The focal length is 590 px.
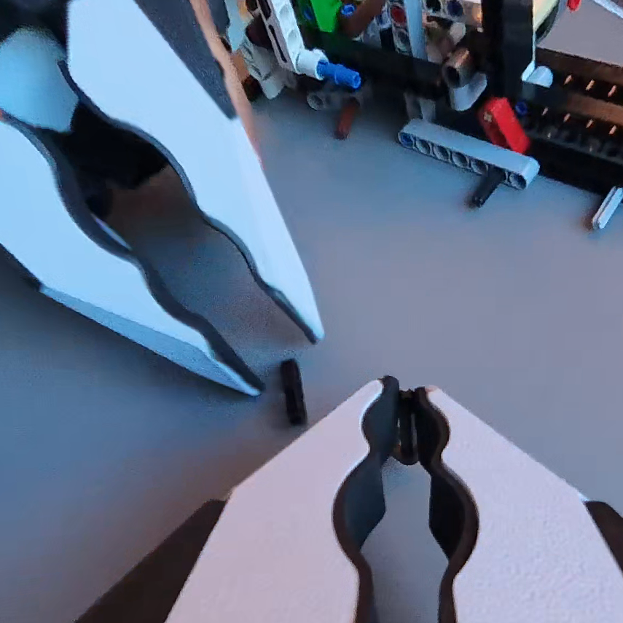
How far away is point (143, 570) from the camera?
8.2 cm

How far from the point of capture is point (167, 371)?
218 millimetres

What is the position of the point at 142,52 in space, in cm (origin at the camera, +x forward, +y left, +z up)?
(17.9, 4.0, 6.1)

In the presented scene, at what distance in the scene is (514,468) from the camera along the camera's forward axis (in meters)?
0.094

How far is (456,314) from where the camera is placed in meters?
0.194

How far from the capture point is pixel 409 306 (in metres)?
0.202

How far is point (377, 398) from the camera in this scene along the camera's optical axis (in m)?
0.121

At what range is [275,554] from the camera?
0.267 ft

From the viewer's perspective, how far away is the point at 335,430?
4.41 inches

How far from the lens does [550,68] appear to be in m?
0.213
